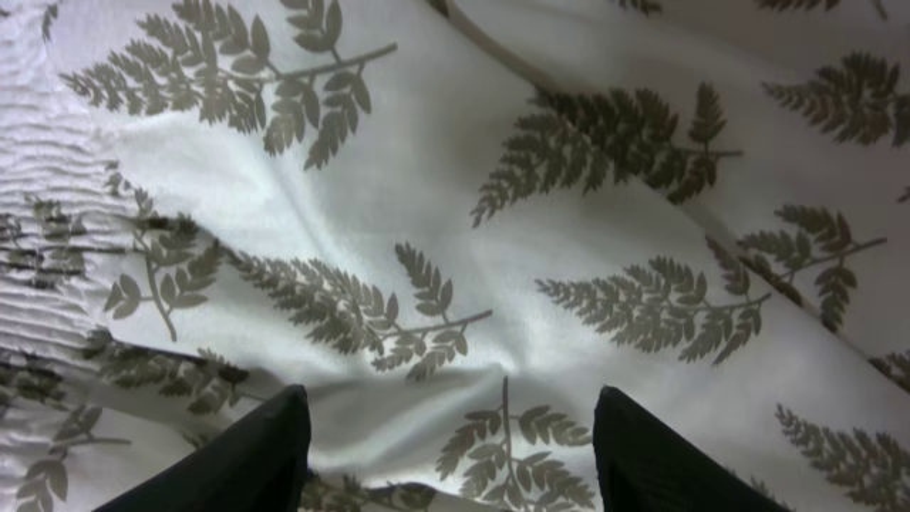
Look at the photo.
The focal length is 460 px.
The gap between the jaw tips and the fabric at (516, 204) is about nine centimetres.
